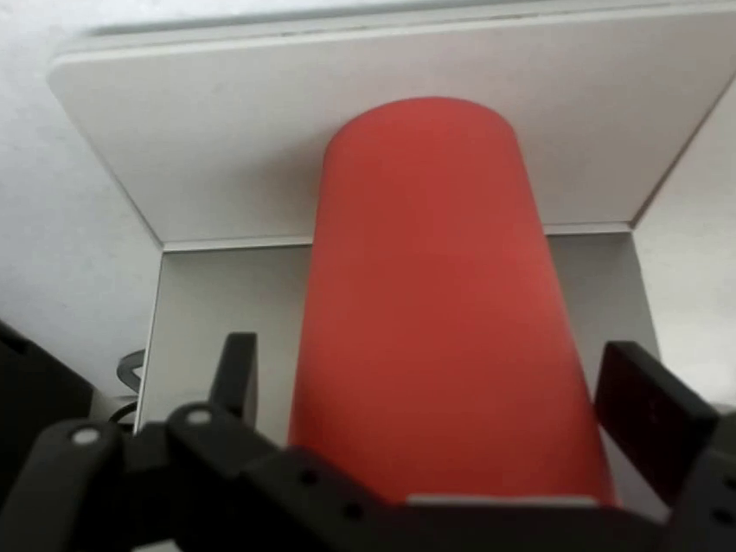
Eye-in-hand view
Under 10 inches from the camera, the orange cup at x=435, y=304? Write 1 for yes and 0 for no. Answer: 1
Compute the depth of the spot at pixel x=588, y=123 in camera coordinates. Answer: 7.7 inches
Is the spot at pixel x=264, y=477 further back in the scene than the spot at pixel x=583, y=338? Write 1 for yes and 0 for no. Answer: 0
